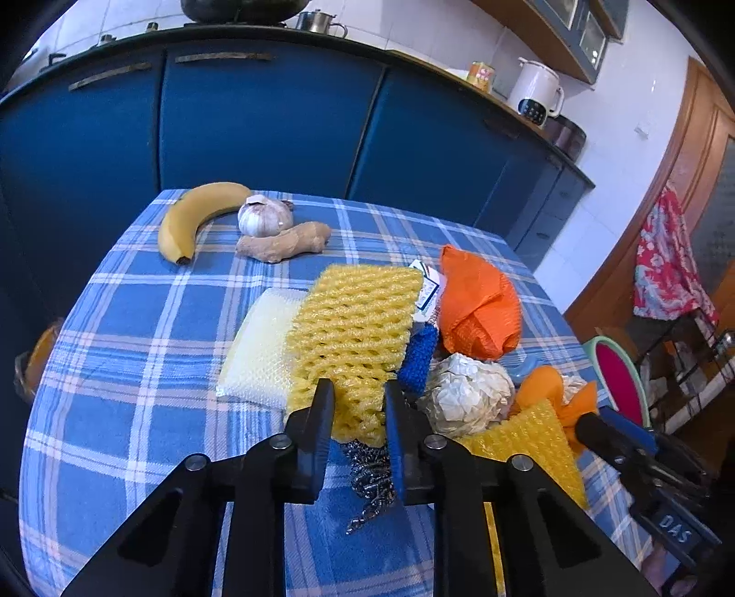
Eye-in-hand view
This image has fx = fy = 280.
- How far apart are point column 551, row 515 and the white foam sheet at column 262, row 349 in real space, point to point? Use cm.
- 16 cm.
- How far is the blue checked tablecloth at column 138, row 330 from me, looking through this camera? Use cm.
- 16 cm.
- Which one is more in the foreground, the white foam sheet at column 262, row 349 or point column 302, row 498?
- Point column 302, row 498.
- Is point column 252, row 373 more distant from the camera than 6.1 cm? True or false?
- True.
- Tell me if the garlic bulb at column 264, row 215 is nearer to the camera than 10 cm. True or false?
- False.
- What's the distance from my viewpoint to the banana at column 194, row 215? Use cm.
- 23 cm.
